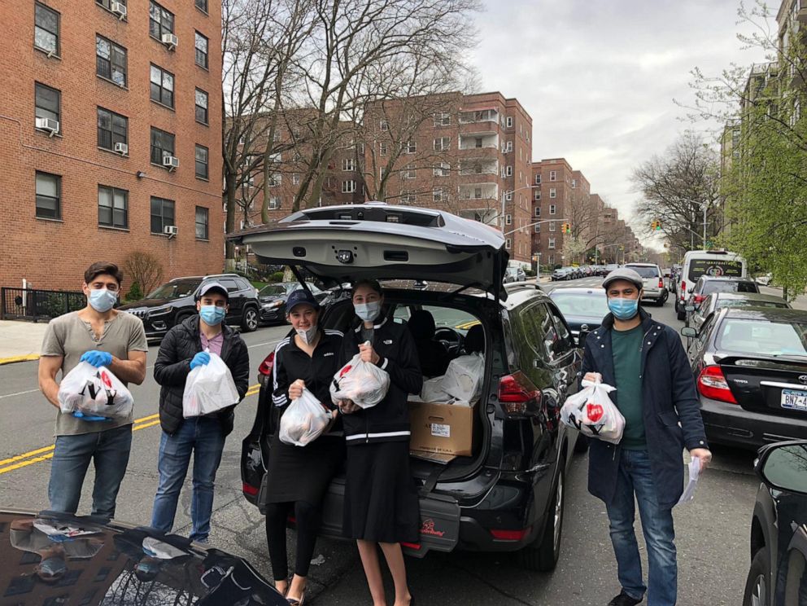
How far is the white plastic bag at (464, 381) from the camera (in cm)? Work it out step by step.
Edges: (463, 355), (463, 403)
Physical size ≈ 29.6 cm
Apparent size = 403 − 355 = 48 px
Focal length ≈ 570 px
Distance = focal length × physical size ÷ apparent size = 570 × 29.6 ÷ 48 = 351.5 cm
